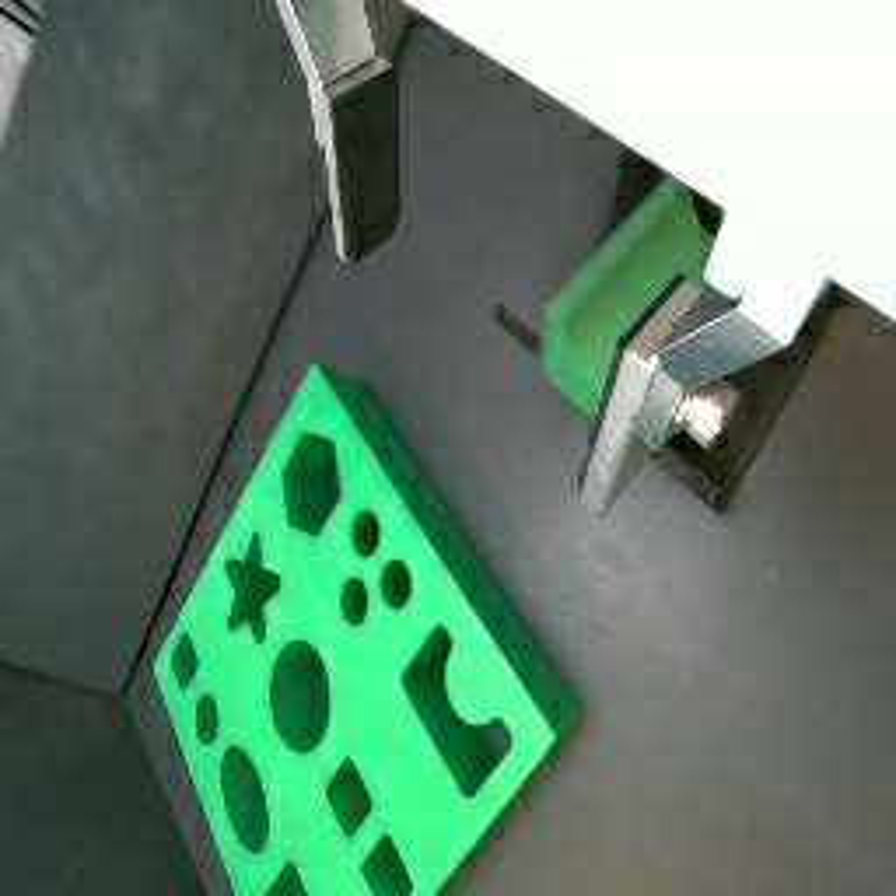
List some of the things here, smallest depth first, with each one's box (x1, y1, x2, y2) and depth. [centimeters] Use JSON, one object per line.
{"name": "green plastic block", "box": [542, 178, 714, 416], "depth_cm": 26.6}
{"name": "green plastic block", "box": [154, 368, 578, 896], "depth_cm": 32.9}

